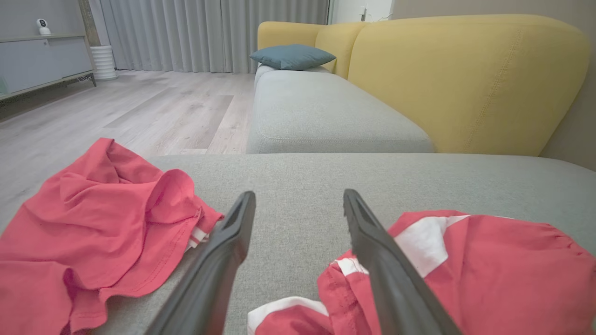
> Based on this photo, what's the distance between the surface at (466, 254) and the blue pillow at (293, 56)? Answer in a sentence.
The distance from the surface at (466, 254) to the blue pillow at (293, 56) is 1.635 m.
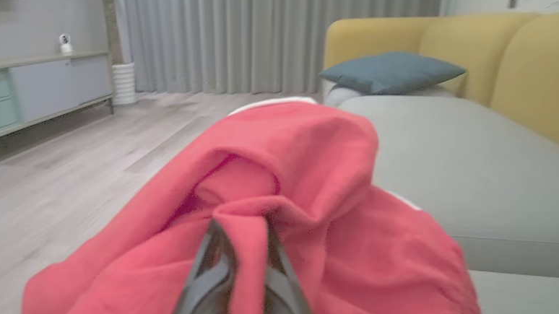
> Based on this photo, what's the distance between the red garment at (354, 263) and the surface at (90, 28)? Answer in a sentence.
The distance from the red garment at (354, 263) to the surface at (90, 28) is 3.537 m.
